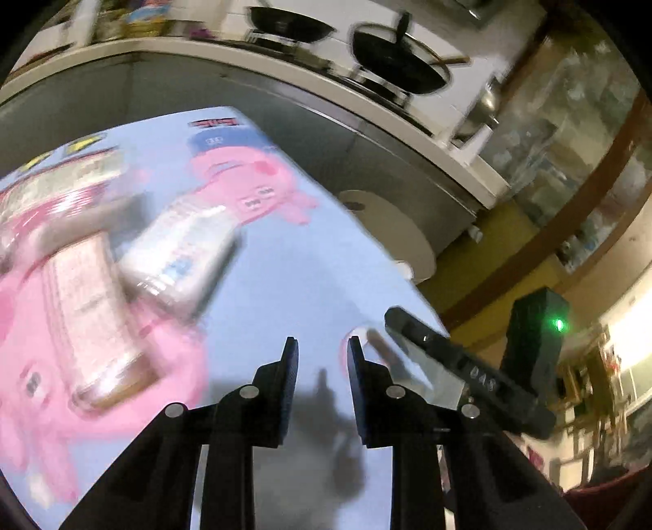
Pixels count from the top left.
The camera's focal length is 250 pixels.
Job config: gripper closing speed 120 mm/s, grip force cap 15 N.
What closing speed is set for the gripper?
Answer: 120 mm/s
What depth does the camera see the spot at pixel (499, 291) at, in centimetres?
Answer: 44.2 centimeters
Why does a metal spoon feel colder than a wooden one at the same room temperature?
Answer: Metal conducts heat away from your hand faster than wood does.
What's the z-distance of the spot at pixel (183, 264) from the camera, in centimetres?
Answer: 14.9 centimeters
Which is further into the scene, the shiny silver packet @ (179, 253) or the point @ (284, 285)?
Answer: the point @ (284, 285)
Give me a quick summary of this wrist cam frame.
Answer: A black gripper hovers over a light blue surface with pink cartoon characters and several wrapped packets on it, with a kitchen counter and pans behind.
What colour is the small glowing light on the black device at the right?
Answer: Green
